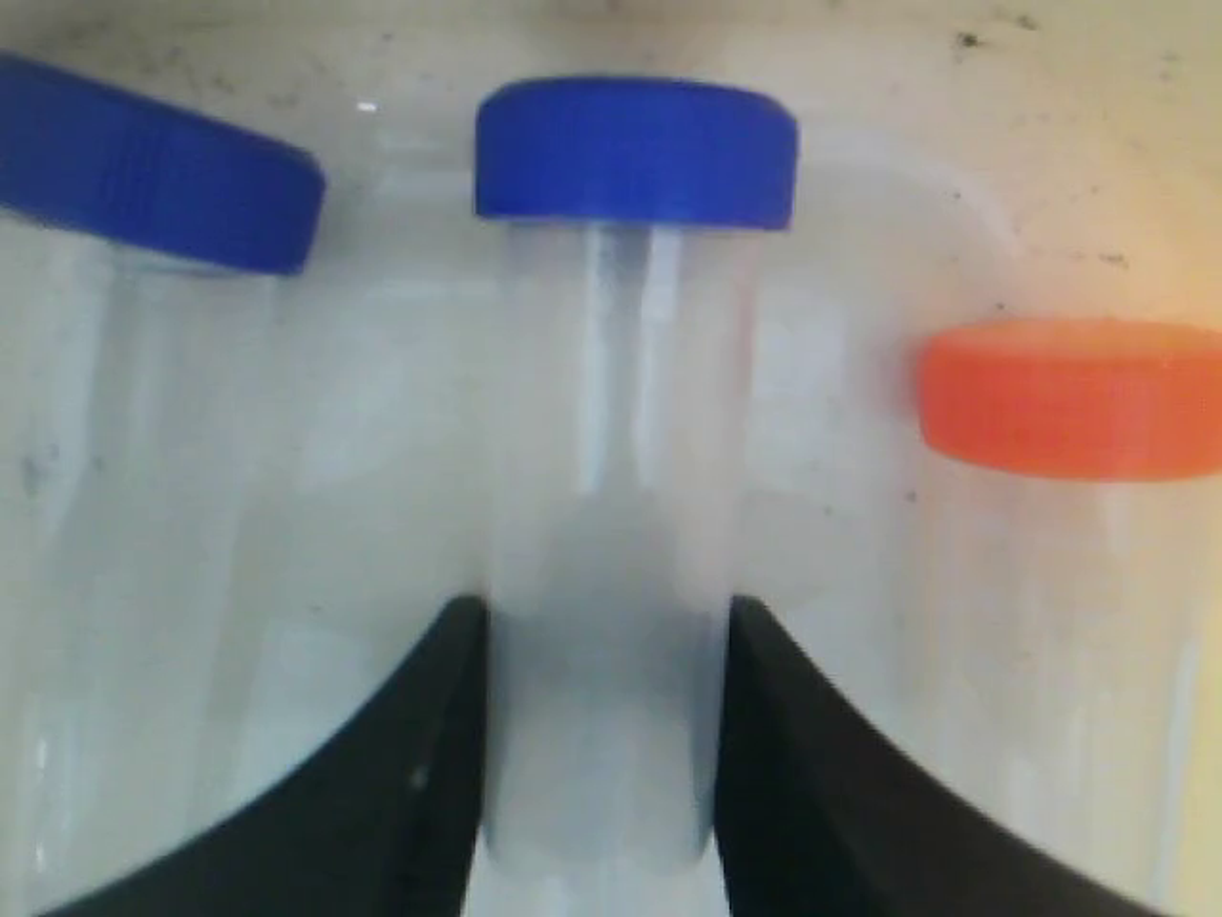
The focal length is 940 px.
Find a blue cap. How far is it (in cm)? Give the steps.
Location: (111, 163)
Endpoints: (126, 242), (170, 106)
Apparent size = √((170 − 126)² + (242 − 106)²) = 143 px
Actual size ≈ 1.3 cm
Distance = focal length × actual size ÷ apparent size = 940 × 1.3 ÷ 143 = 8.5 cm
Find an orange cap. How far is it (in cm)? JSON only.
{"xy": [1083, 400], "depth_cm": 9.9}
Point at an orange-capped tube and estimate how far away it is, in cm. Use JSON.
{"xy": [1072, 514], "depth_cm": 11.9}
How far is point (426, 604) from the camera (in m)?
0.122
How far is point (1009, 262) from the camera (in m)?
0.119
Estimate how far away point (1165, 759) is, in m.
0.123
